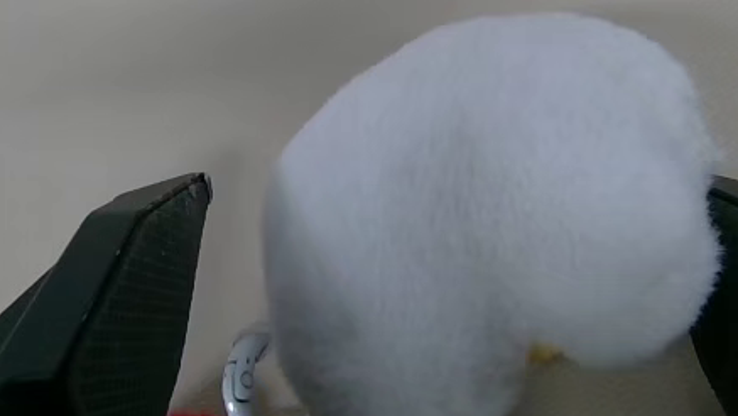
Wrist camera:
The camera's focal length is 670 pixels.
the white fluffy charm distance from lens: 7.2 centimetres
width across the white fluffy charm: 4.2 centimetres
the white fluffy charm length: 6.2 centimetres
